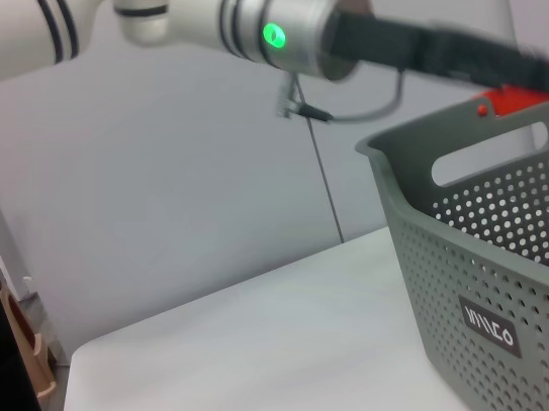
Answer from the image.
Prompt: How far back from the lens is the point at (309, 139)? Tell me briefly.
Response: The camera depth at the point at (309, 139) is 82.7 cm.

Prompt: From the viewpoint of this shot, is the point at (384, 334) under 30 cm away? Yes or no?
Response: No

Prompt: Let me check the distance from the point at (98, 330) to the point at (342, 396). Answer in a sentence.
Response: Measured in 3D, the distance from the point at (98, 330) to the point at (342, 396) is 41.8 cm.

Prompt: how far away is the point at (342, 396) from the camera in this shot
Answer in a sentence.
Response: From the lens, the point at (342, 396) is about 51.3 cm away.

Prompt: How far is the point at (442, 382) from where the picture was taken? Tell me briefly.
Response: The camera depth at the point at (442, 382) is 49.1 cm.

